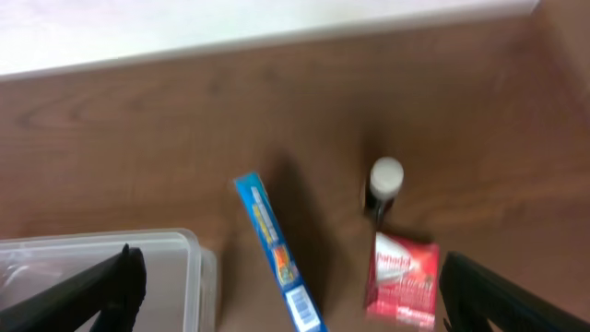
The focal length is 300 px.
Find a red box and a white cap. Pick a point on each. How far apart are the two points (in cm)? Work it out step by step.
Red box: pixel (400, 299), depth ≈ 31.4 cm
White cap: pixel (388, 170), depth ≈ 29.0 cm
Difference in the image plane ≈ 13.8 cm
Depth difference = 31.4 - 29.0 = 2.4 cm
Distance = √(difference in the image plane² + depth difference²) = √(13.8² + 2.4²) = 14.0 cm
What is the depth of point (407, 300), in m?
0.313
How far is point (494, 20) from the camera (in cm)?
48.9
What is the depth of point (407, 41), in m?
0.492
